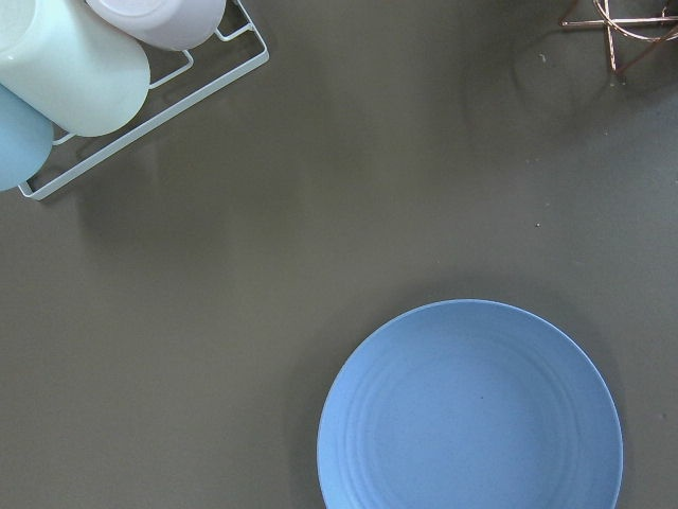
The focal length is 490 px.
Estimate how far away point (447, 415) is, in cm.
39.1
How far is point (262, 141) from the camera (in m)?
0.406
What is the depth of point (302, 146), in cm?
40.5
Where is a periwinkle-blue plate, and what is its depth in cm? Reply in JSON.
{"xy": [471, 409], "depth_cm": 39.1}
